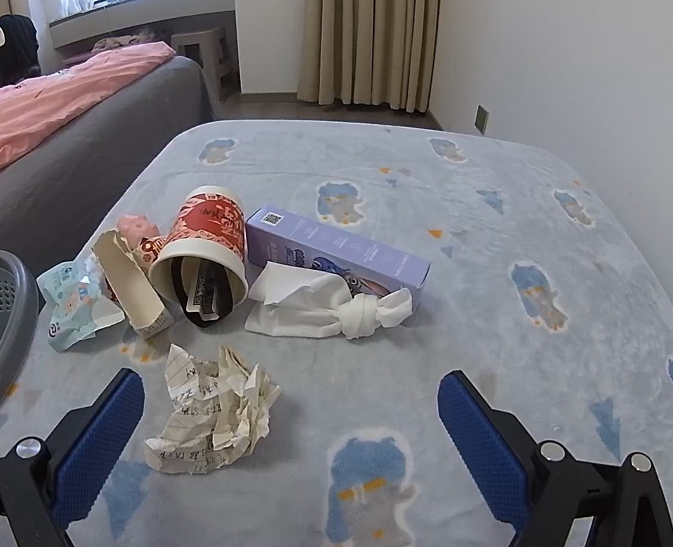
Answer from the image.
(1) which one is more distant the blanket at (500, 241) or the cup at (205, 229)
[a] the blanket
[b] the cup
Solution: a
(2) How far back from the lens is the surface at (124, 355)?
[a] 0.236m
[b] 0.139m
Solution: a
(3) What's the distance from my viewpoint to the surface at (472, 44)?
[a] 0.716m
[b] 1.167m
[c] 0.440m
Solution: b
